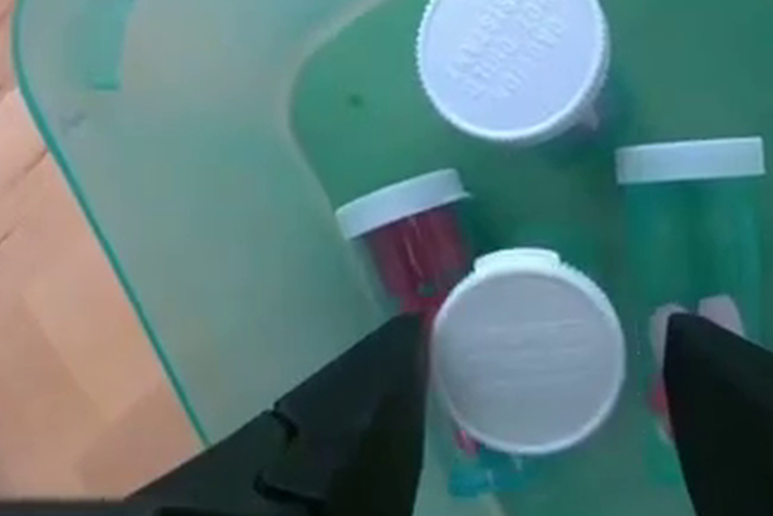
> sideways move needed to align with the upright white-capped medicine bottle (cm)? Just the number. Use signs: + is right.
-0.4
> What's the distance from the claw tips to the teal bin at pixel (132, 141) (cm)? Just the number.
14.6
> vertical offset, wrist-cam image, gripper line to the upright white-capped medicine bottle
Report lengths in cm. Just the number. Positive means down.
0.1
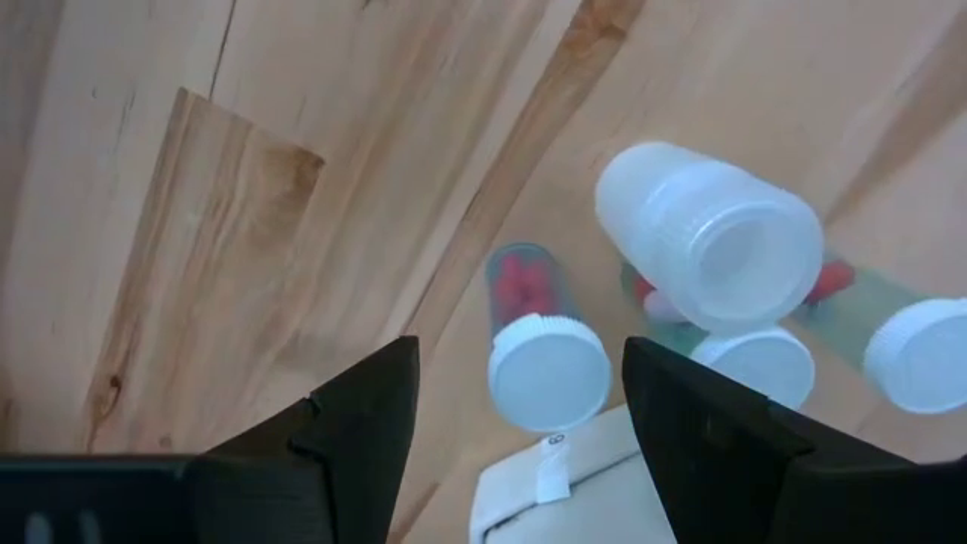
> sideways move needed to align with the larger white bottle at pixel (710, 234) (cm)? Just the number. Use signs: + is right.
3.7
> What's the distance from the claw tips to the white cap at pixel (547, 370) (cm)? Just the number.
0.5
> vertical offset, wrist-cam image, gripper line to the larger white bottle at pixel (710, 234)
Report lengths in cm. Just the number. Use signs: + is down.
-2.9
